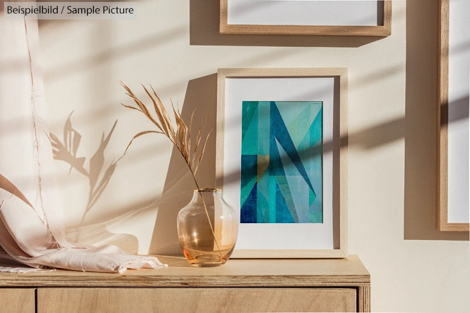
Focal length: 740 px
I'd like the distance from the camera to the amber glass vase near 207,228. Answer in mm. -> 1684 mm
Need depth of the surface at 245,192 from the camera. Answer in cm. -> 179.2 cm
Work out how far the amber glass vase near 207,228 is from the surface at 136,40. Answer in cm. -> 51.0 cm
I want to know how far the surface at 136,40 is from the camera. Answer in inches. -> 71.9 in
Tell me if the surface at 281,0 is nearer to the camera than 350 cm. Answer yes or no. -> Yes
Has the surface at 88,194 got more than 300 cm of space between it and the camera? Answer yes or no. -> No
